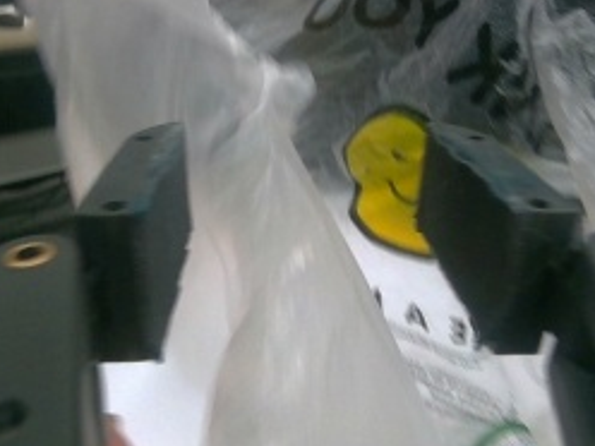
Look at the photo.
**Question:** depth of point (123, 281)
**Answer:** Its depth is about 7.9 cm.

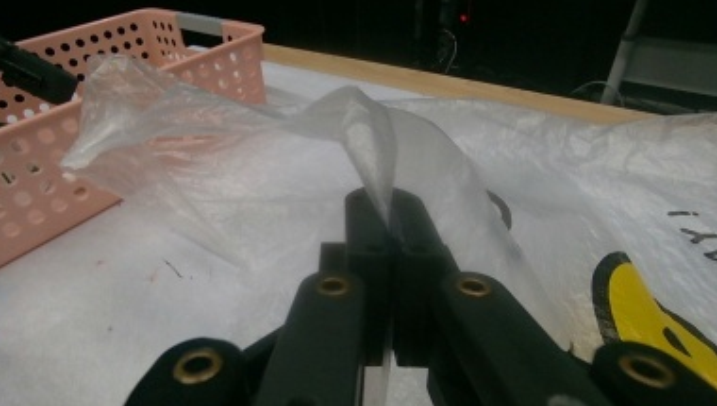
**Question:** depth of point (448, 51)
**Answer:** Its depth is about 186.3 cm.

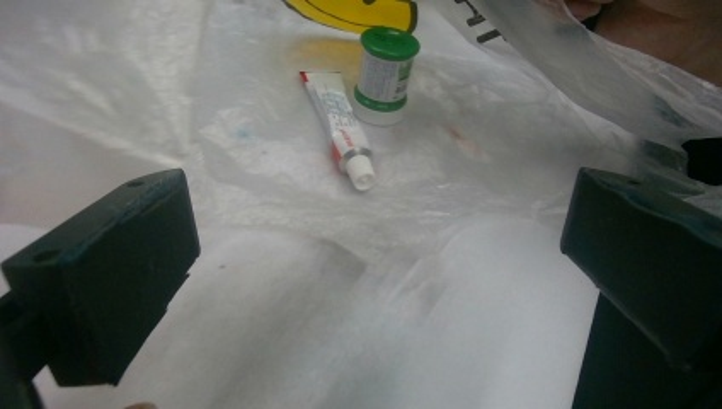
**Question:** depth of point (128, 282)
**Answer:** Its depth is about 6.3 cm.

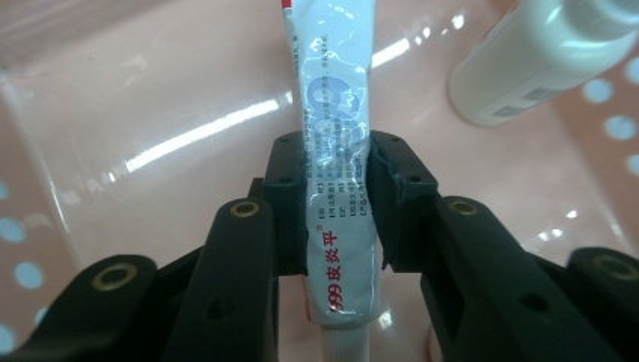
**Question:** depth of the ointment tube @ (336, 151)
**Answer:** Its depth is about 9.7 cm.

